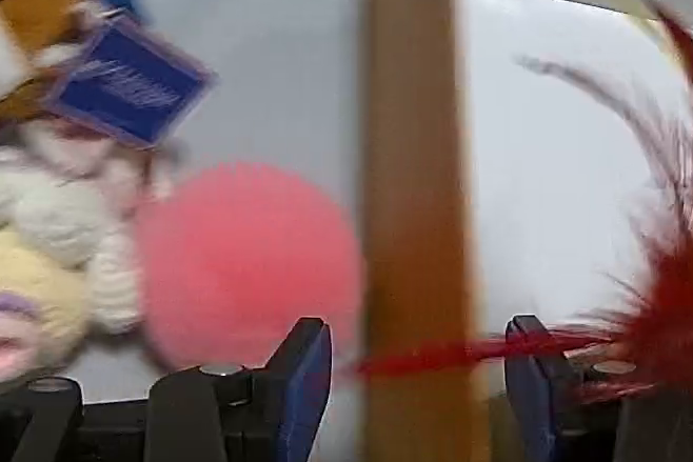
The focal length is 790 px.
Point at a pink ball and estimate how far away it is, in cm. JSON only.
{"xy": [249, 246], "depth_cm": 23.3}
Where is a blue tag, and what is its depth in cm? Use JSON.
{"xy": [132, 85], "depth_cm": 23.0}
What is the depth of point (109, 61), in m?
0.220
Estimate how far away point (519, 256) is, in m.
0.331
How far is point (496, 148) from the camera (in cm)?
35.5
